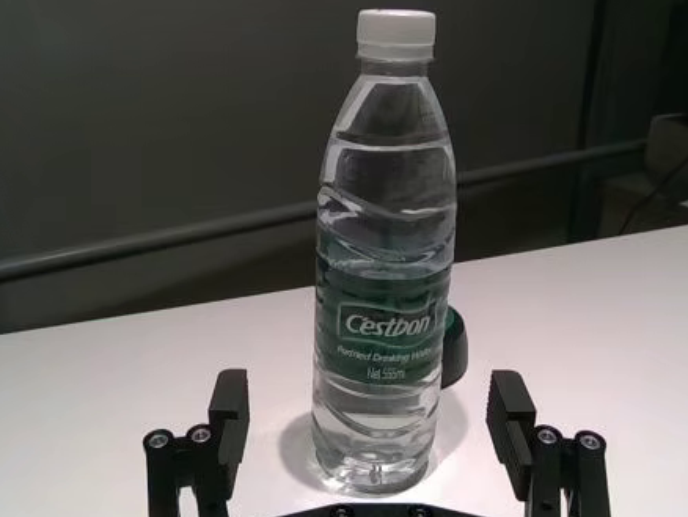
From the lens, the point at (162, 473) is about 5.5 inches away.
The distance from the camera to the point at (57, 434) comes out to 13.7 inches.
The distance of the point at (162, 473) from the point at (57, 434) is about 9.7 inches.
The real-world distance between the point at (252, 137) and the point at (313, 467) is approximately 26.7 inches.
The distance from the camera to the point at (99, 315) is 35.8 inches.
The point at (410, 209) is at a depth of 10.3 inches.
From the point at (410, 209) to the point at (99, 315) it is 30.0 inches.
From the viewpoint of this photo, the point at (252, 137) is 36.5 inches away.
